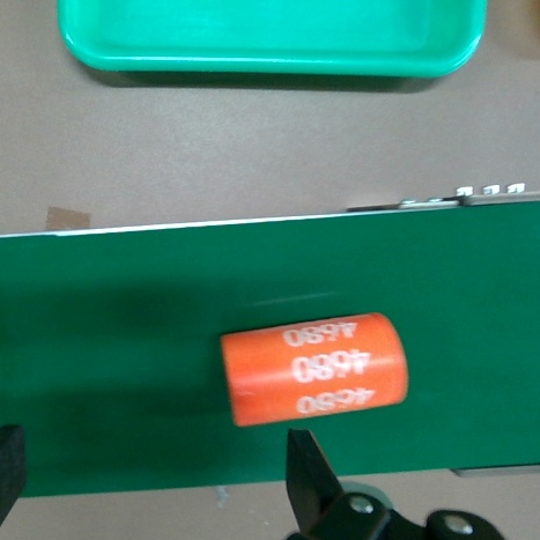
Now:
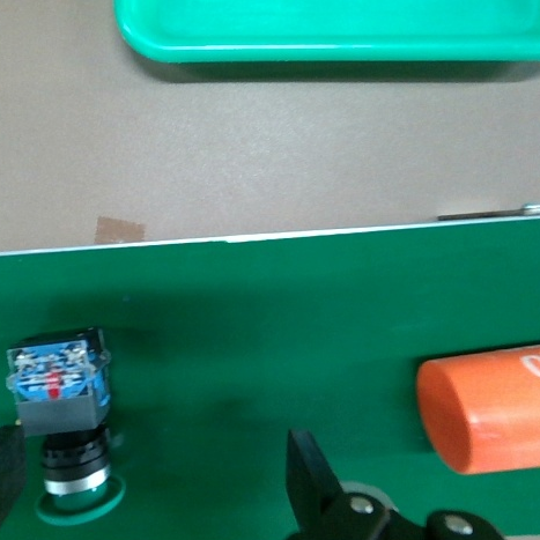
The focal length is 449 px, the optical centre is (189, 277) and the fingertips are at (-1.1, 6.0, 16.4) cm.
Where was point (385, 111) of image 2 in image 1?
[302, 116]
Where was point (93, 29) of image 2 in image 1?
[41, 37]
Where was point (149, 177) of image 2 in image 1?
[94, 171]
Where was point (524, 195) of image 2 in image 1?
[418, 191]
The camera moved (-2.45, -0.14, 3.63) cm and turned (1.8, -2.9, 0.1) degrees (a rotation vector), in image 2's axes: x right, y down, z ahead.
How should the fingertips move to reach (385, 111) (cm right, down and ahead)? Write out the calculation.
In image 1: (302, 116)
Lens distortion: small
With the camera's turn undone = (302, 116) rotated by (-1.8, 2.9, -0.1) degrees = (325, 129)
Shift in x = 325 - 385 = -60 px
Pixels from centre = 325 - 189 = 136 px
Depth = (focal length * move right - pixels from centre * move ahead) / shift = (449 * (-2.45) - 136 * 3.63) / (-60) = (-1100.05 - 493.68) / (-60) = -1593.73 / (-60) = 26.6 cm
Right of the camera: about 11.7 cm
Down from the camera: about -9.9 cm
From the fingertips = (right, down, depth) - fingertips = (11.7, -9.9, 26.6) - (-1.1, 6.0, 16.4) = (12.8, -15.9, 10.2) cm
Between the fingers? no
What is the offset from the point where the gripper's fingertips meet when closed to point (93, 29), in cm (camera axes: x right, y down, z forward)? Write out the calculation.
In image 1: (41, 37)
Lens distortion: small
With the camera's turn undone = (41, 37) rotated by (-1.8, 2.9, -0.1) degrees = (68, 58)
Shift in y = 58 - 29 = 29 px
Pixels from centre = 58 - 277 = -219 px
Depth = (focal length * move down - pixels from centre * move ahead) / shift = (449 * (-0.14) - (-219) * 3.63) / 29 = (-62.86 - (-794.97)) / 29 = 732.11 / 29 = 25.2 cm
Right of the camera: about -5.5 cm
Down from the camera: about -14.1 cm
From the fingertips = (right, down, depth) - fingertips = (-5.5, -14.1, 25.2) - (-1.1, 6.0, 16.4) = (-4.4, -20.1, 8.8) cm
Between the fingers? no
